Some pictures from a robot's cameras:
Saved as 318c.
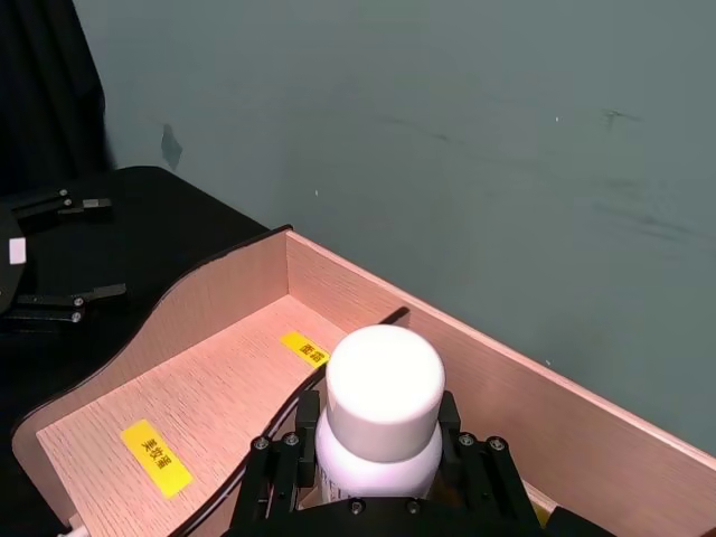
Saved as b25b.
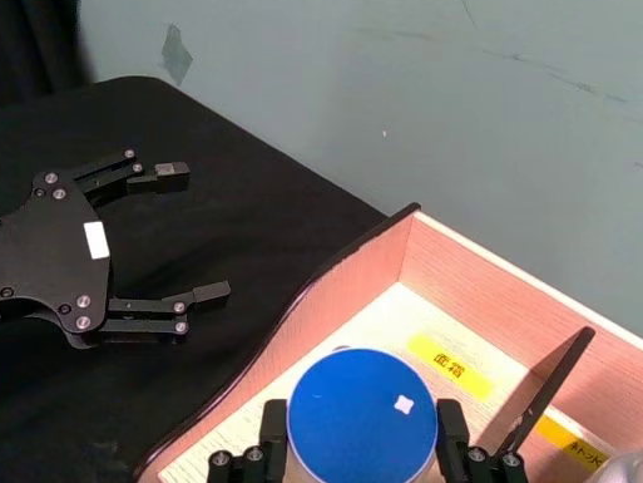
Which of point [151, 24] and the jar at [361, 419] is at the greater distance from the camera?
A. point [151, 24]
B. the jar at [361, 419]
A

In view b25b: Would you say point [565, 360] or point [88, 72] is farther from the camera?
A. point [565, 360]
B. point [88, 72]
B

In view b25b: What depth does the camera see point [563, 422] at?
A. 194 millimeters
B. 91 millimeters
A

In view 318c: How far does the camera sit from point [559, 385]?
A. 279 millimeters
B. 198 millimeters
B

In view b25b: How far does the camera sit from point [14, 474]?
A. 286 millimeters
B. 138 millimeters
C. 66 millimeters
A

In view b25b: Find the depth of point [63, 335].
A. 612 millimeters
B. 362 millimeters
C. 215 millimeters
B

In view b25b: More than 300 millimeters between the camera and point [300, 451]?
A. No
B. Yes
A

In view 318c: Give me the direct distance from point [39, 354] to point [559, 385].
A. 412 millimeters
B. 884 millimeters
A

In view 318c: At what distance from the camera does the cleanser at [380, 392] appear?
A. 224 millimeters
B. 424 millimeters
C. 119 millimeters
C

